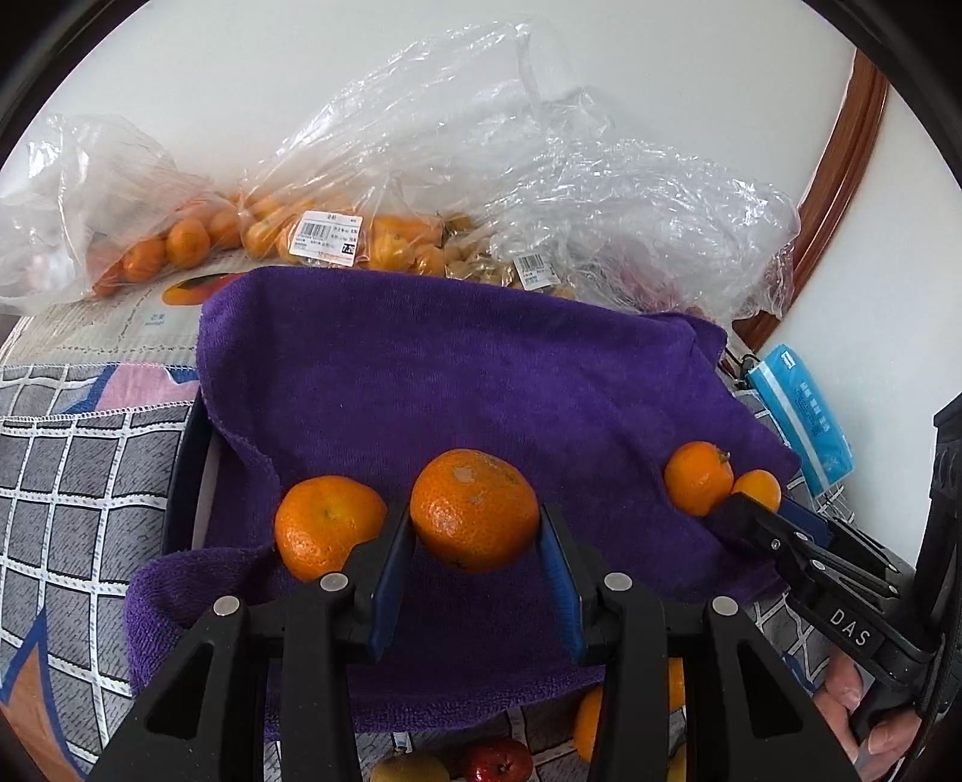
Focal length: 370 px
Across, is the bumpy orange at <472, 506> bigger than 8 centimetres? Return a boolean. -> False
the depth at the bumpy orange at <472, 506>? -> 9.8 centimetres.
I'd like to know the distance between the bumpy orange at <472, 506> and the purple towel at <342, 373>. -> 11.7 centimetres.
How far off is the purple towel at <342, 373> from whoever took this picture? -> 18.1 centimetres.
